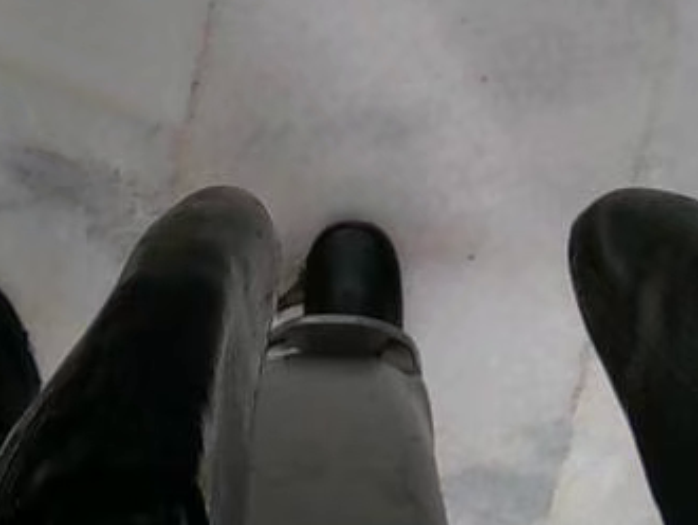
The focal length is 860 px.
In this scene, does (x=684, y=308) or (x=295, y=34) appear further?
(x=295, y=34)

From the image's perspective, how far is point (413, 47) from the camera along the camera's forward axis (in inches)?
23.48

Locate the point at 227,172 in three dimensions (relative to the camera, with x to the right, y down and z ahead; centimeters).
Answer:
(-8.9, -6.6, 61.7)

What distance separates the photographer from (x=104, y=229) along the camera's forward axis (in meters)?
0.63

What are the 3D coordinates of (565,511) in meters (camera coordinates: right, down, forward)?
(0.159, 0.183, 0.668)

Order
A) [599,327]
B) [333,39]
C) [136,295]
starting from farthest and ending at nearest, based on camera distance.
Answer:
[333,39]
[599,327]
[136,295]

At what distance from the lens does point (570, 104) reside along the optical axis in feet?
1.99

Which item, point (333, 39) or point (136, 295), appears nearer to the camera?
point (136, 295)

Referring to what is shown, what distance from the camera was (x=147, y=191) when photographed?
2.038 ft

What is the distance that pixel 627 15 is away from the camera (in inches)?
23.32

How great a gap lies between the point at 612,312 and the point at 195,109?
0.55 m

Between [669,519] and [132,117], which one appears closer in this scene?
[669,519]

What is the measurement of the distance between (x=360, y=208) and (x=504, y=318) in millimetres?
132

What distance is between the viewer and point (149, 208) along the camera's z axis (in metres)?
0.62

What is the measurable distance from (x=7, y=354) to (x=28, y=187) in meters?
0.12

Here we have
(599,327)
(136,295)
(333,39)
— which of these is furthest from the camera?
(333,39)

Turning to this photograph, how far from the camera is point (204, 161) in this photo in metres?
0.61

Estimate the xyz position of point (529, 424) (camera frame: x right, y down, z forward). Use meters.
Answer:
(0.131, 0.117, 0.654)

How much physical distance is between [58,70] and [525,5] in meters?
0.34

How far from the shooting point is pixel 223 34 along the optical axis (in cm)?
59.7

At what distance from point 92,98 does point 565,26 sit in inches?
13.48

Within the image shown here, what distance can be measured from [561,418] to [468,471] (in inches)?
3.13

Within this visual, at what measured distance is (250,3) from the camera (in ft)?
1.94
